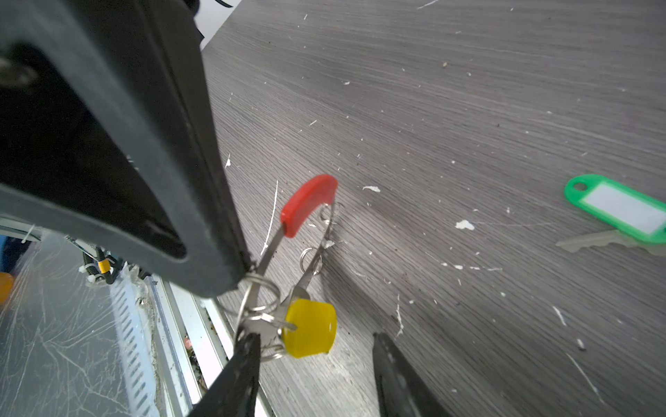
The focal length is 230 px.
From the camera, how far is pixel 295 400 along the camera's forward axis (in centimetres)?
17.3

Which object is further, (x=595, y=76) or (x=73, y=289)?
(x=73, y=289)

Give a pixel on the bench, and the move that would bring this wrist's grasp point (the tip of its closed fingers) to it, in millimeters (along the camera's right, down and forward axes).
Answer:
(469,108), offset (128, -130, 100)

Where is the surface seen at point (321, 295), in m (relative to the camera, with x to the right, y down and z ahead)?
(0.003, 0.066, 0.192)

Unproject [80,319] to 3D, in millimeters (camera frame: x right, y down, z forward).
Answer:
(-330, 141, 324)

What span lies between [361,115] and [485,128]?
4.34 inches

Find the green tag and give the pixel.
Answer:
[618, 211]

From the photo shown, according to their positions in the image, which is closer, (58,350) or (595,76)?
(595,76)

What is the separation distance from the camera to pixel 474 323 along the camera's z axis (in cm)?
14.4

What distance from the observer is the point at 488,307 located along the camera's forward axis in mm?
143

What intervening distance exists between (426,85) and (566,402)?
0.228 meters

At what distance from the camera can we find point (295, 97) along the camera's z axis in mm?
302

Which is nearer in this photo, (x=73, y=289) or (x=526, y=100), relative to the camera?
(x=526, y=100)

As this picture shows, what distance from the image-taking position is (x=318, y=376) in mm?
171

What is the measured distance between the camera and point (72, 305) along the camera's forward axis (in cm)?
34.9

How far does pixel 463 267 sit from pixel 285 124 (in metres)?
0.237

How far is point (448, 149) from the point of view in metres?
0.190

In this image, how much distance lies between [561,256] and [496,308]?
47mm

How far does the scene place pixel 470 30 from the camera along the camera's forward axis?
222 mm
